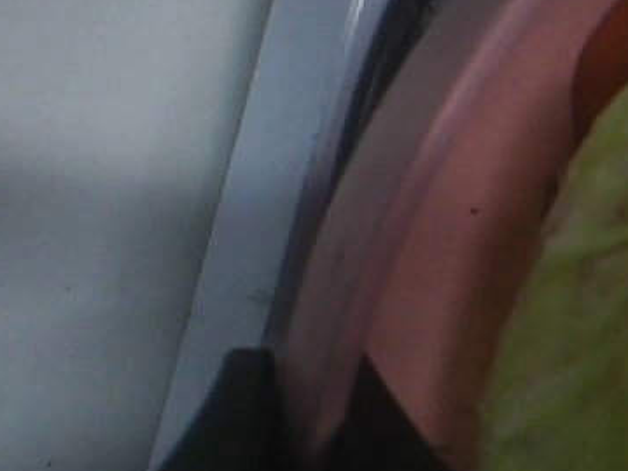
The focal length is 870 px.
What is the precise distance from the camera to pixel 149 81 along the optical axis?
17.9 cm

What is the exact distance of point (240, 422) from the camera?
0.310 feet

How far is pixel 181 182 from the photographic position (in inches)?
7.39

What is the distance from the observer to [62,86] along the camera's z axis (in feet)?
0.559

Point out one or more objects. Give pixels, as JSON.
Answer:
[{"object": "pink plate", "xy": [464, 198]}]

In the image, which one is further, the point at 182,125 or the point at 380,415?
the point at 182,125

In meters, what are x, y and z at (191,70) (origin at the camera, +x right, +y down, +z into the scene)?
(-0.026, -0.035, 0.183)

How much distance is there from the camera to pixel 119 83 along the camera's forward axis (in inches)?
6.93

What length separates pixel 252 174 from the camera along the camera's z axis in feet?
0.533

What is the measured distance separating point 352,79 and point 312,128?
11mm

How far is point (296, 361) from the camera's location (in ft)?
0.348

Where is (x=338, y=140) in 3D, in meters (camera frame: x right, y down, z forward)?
(0.004, -0.016, 0.149)

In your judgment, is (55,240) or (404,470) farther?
(55,240)

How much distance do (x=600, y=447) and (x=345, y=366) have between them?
0.054 m

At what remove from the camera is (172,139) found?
0.185 m

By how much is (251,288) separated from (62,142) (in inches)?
2.01
